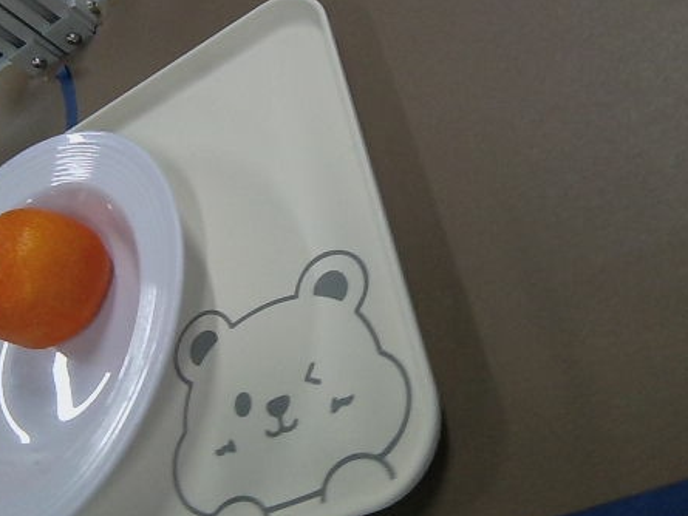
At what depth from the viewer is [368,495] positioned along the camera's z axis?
0.26 m

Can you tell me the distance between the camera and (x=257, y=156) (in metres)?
0.36

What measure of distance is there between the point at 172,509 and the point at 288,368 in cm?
7.8

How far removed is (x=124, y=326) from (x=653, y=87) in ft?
0.87

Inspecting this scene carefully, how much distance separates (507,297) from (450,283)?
24 millimetres

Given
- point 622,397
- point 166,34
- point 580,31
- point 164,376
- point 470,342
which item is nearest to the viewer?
point 622,397

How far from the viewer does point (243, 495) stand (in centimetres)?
29.1

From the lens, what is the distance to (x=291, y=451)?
288 mm

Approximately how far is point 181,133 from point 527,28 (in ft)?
0.64

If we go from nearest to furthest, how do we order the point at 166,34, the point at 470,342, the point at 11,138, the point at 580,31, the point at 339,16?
the point at 470,342, the point at 580,31, the point at 339,16, the point at 166,34, the point at 11,138

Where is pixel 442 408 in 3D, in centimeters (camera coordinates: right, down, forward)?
(3.6, 5.5, 26.5)

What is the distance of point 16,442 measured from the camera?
0.37 meters

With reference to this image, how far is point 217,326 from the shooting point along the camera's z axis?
33.1 centimetres

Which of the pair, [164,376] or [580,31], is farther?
[164,376]

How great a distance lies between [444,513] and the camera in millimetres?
252

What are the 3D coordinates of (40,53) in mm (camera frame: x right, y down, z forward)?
(-207, -140, 478)

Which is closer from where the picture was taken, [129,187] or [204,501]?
[204,501]

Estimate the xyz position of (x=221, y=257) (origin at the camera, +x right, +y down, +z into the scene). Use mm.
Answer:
(-59, 0, 346)

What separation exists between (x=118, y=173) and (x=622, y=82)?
25.5 centimetres

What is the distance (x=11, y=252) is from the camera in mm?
347

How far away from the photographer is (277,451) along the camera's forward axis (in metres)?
0.29

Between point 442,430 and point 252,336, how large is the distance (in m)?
0.10
